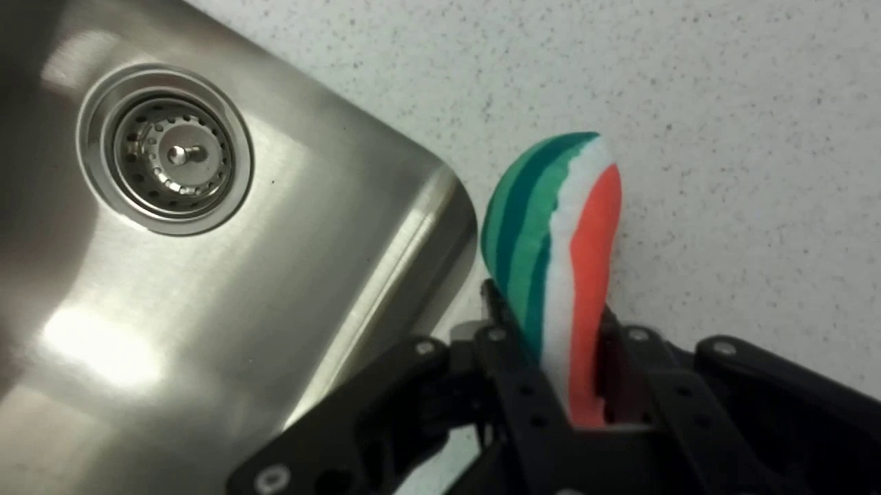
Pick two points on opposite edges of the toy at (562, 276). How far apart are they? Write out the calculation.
Physical size ≈ 3.5 cm
Edge pixels: (488, 271), (608, 280)
Size in pixels = √((608 - 488)² + (280 - 271)²) = 120 px
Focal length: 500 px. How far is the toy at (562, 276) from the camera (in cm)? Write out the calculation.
Depth = focal length × physical size / size in pixels = 500 × 3.5 / 120 = 14.6 cm
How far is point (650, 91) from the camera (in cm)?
19.5
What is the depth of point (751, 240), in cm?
21.1
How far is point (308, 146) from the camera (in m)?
0.353
